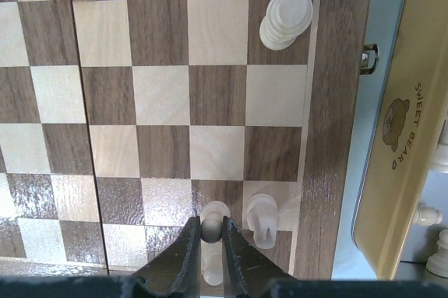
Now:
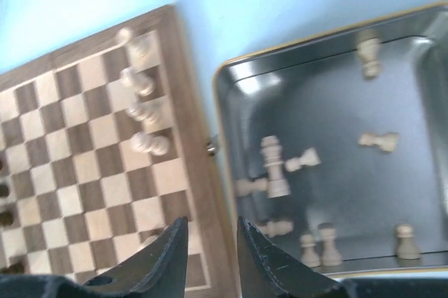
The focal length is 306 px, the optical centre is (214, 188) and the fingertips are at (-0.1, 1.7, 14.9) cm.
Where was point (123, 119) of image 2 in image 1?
out of view
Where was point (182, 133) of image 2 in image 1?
[328, 17]
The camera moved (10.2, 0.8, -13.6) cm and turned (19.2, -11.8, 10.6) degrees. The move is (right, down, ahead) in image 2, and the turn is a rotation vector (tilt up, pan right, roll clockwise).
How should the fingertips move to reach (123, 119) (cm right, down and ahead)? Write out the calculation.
Same point in image 1: out of view, so can't triangulate
Depth by eye ≈ 30.1 cm
Right of the camera = (x - centre x) × depth / focal length = (123 - 214) × 30.1 / 306 = -9.0 cm
Down from the camera = (y - centre y) × depth / focal length = (119 - 188) × 30.1 / 306 = -6.8 cm
From the fingertips = (right, down, depth) - fingertips = (-9.0, -6.8, 30.1) - (-0.1, 1.7, 14.9) = (-8.9, -8.5, 15.2) cm
If I closed now, would that point be between the fingertips? no
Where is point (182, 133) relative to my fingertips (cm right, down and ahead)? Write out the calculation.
Same point in image 1: (328, 17)
Lens distortion: small
With the camera's turn undone = (328, 17) rotated by (-19.2, 11.8, -10.6) degrees = (361, 103)
Shift in x = 361 - 182 = 179 px
Pixels from centre = 361 - 214 = 147 px
Depth = (focal length × move right - pixels from centre × move ahead) / shift = (306 × 10.2 - 147 × (-13.6)) / 179 = (3121.2 - (-1999.2)) / 179 = 5120.4 / 179 = 28.6 cm
Right of the camera = (x - centre x) × depth / focal length = (182 - 214) × 28.6 / 306 = -3.0 cm
Down from the camera = (y - centre y) × depth / focal length = (133 - 188) × 28.6 / 306 = -5.1 cm
From the fingertips = (right, down, depth) - fingertips = (-3.0, -5.1, 28.6) - (-0.1, 1.7, 14.9) = (-2.9, -6.8, 13.7) cm
If I closed now, would that point be between the fingertips? no
